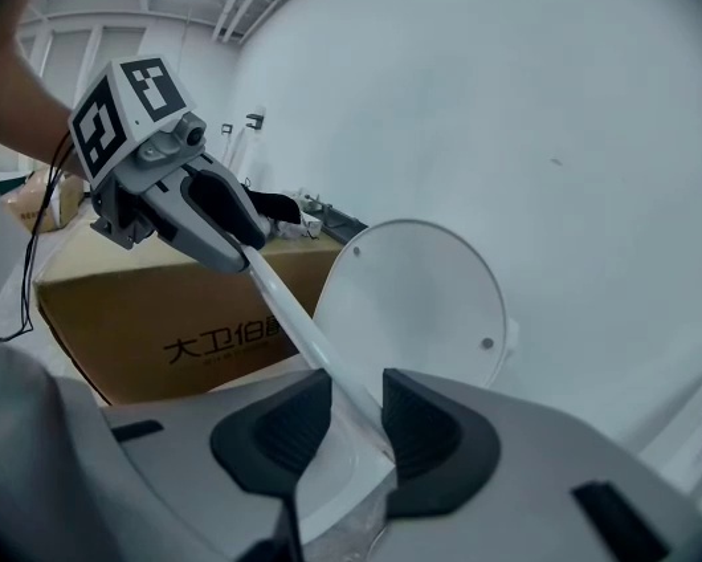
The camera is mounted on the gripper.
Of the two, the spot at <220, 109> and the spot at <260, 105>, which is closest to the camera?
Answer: the spot at <260, 105>
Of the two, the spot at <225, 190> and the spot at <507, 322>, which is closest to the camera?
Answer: the spot at <225, 190>
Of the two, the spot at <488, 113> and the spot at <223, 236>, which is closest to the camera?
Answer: the spot at <223, 236>
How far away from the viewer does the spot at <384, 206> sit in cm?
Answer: approx. 59.1 centimetres
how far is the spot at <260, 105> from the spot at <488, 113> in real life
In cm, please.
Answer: approx. 168.6 centimetres
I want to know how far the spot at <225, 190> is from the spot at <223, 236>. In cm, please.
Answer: approx. 6.5 centimetres
